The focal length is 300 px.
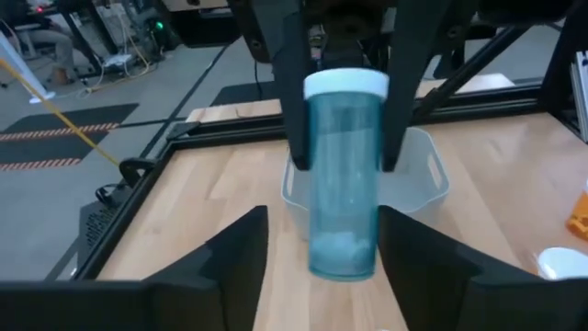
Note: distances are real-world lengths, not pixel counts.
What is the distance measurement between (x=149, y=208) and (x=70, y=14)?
421.2 centimetres

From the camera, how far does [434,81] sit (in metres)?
0.667

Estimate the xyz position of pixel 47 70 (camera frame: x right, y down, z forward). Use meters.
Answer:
(-3.689, -1.450, 4.360)

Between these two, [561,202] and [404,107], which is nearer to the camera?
[404,107]

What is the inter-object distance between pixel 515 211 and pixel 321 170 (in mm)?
404

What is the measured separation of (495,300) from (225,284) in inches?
1.98

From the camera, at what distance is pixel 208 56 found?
399.4 centimetres

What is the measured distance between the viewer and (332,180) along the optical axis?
0.087 meters

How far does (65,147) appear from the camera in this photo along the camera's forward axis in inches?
103.79

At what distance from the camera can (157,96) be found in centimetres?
320.9

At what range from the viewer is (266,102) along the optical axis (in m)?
0.719

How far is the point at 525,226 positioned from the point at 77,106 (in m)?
4.169

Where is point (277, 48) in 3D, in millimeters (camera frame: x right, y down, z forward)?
(-6, -40, 99)

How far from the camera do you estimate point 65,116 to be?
3209 millimetres

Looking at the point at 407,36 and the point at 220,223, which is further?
the point at 220,223

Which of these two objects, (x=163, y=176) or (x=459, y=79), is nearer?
(x=459, y=79)

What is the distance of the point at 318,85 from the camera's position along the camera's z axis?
8.7 centimetres

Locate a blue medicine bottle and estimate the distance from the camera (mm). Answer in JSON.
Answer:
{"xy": [343, 184], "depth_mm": 86}
